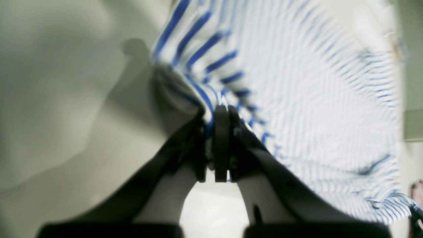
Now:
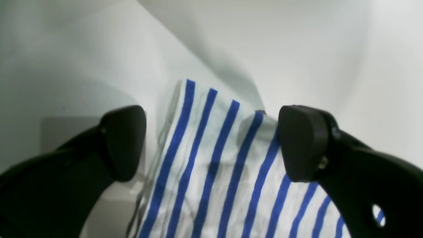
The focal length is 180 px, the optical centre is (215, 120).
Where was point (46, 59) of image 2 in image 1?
out of view
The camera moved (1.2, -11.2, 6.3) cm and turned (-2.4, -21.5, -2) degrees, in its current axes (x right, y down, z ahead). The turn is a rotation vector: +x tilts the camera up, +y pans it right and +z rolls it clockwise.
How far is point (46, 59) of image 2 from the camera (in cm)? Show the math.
Same point in image 1: out of view, so can't triangulate
Depth by eye ≈ 11.4 cm
